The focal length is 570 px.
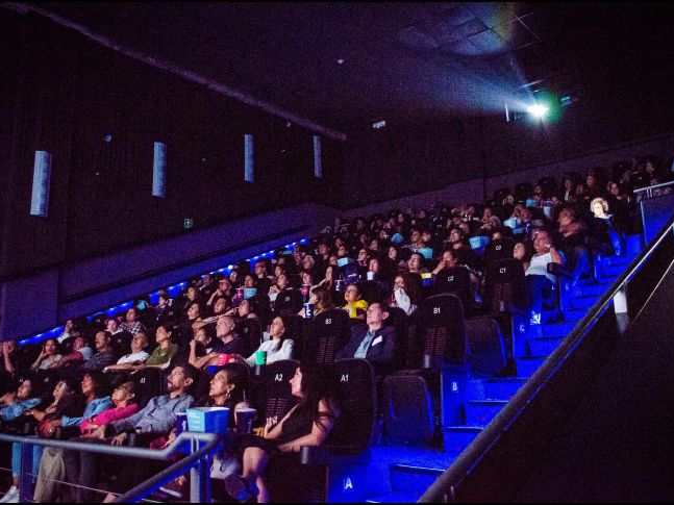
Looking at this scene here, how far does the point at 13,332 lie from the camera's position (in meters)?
6.82

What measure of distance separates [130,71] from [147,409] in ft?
21.0

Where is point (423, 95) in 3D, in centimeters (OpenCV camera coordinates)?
(147, -269, 971)

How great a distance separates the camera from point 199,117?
30.5 feet

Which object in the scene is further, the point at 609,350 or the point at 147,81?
the point at 147,81

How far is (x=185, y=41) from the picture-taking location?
8.18 m

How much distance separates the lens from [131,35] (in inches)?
317

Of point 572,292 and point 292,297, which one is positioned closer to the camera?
point 572,292

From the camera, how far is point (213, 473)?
2.68 metres

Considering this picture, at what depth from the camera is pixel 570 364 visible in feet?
7.05

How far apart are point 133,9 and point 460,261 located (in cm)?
539

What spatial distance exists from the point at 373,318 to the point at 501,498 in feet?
6.96

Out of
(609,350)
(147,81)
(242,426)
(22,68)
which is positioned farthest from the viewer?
(147,81)

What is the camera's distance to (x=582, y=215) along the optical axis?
17.0ft

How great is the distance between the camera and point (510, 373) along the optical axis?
3.58 metres

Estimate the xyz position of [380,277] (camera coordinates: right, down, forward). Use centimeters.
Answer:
(42, 24, 550)

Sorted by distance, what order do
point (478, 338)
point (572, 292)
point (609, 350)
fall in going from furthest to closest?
point (572, 292)
point (478, 338)
point (609, 350)

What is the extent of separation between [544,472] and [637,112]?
7.95 metres

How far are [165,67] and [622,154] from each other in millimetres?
7066

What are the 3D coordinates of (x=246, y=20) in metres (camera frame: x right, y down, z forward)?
(-1.21, -3.09, 7.56)

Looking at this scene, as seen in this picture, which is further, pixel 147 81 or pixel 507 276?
pixel 147 81

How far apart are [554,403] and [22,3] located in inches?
314

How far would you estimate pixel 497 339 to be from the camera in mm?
3483
